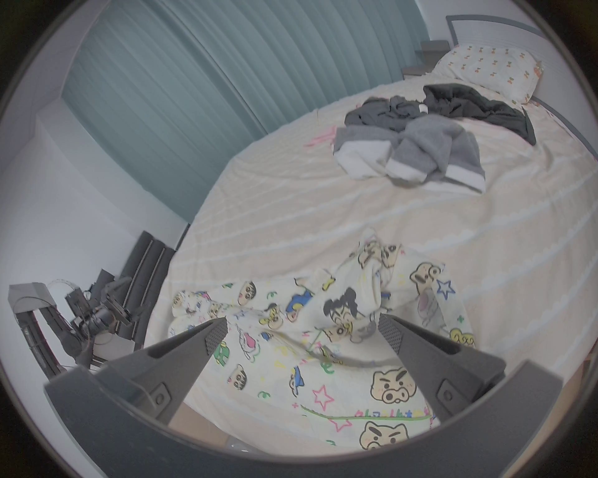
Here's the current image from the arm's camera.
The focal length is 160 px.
Depth of the spot at (x=251, y=163) from the viewer?
(1) 810 millimetres (2) 578 millimetres (3) 413 millimetres
Answer: (1) 810 millimetres
In this photo, does the spot at (x=399, y=372) lie less than 50 millimetres from the point the shot was taken from?
(1) No (2) Yes
Answer: (1) No
does the spot at (x=311, y=339) sit closer to the lens than the spot at (x=244, y=240) does
(1) No (2) Yes
Answer: (2) Yes
